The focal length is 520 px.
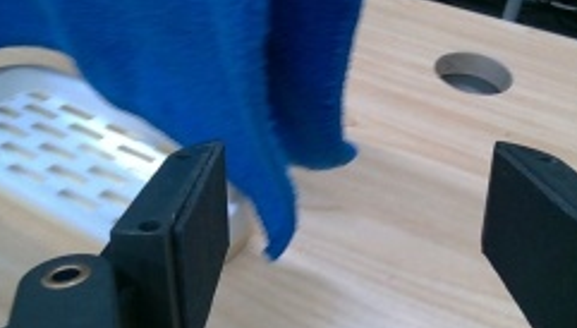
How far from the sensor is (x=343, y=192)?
0.250 meters

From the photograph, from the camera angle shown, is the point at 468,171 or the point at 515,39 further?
the point at 515,39

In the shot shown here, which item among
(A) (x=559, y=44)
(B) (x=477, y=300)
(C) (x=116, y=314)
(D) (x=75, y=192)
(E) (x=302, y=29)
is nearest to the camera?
(C) (x=116, y=314)

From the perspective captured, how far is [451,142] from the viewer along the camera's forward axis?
27.8 cm

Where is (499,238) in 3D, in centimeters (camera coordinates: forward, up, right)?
(9.7, -1.4, 4.0)

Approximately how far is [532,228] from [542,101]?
0.254 metres

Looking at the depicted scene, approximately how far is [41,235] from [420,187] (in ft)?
0.566

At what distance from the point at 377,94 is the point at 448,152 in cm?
6.1

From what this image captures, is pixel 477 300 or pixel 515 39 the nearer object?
pixel 477 300

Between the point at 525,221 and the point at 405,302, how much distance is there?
0.126 m

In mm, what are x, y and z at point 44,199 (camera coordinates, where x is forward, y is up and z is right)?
(219, -15, -100)

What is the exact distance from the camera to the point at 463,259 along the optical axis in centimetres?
22.1

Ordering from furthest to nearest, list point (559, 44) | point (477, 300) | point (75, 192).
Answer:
point (559, 44) → point (75, 192) → point (477, 300)

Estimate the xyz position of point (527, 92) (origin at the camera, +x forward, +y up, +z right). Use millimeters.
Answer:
(315, 45, 149)

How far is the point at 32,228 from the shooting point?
23.0 centimetres

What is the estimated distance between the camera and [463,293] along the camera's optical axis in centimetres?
20.8

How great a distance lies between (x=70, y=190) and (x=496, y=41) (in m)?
0.290

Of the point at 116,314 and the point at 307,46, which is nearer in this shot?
the point at 116,314

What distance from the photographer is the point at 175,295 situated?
0.076 m

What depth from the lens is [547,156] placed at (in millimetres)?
94

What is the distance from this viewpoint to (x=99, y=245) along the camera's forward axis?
22.1 centimetres

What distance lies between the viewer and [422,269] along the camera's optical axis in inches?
8.56

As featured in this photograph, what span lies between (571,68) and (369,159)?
0.567 ft
